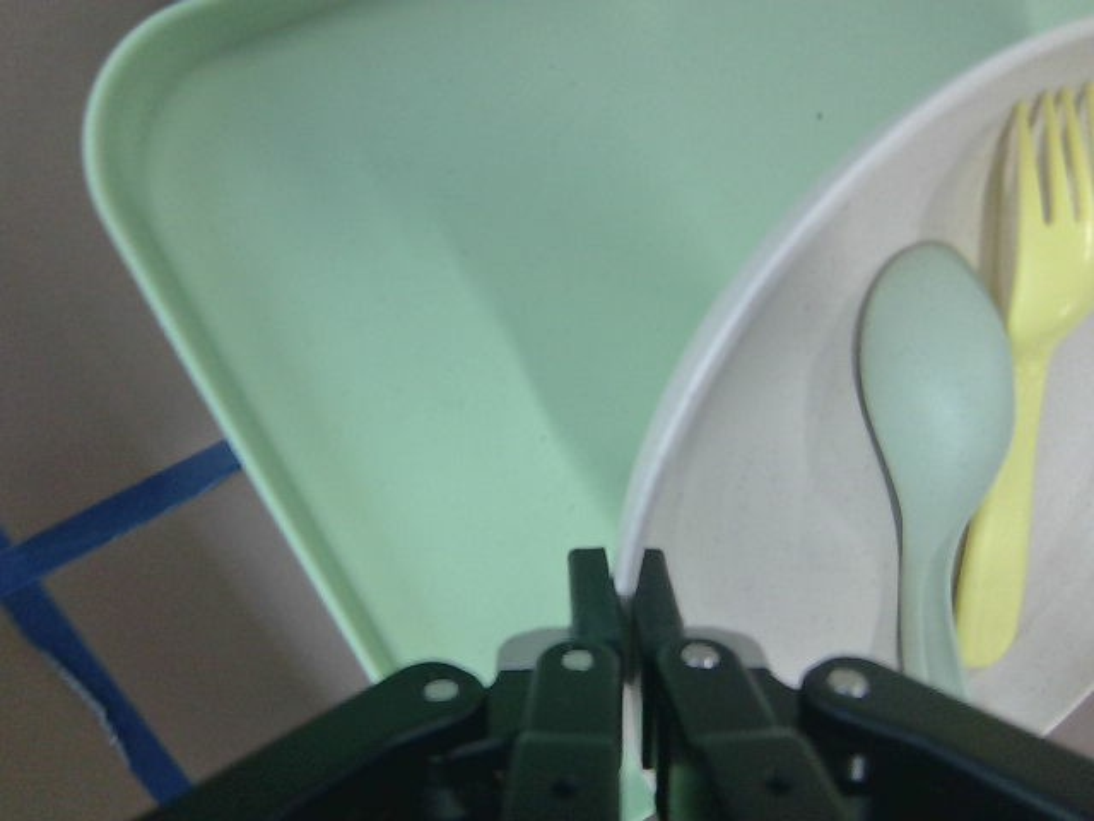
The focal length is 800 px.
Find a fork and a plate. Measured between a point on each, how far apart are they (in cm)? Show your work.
Fork: at (1046, 255), depth ≈ 17.5 cm
Plate: at (758, 486), depth ≈ 17.7 cm
Offset across the image ≈ 8.1 cm
Depth offset = 17.7 − 17.5 = 0.2 cm
Total distance = √(offset across the image² + depth offset²) = √(8.1² + 0.2²) = 8.1 cm
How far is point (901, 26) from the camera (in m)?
0.247
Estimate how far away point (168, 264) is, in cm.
19.7
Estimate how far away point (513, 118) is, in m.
0.215
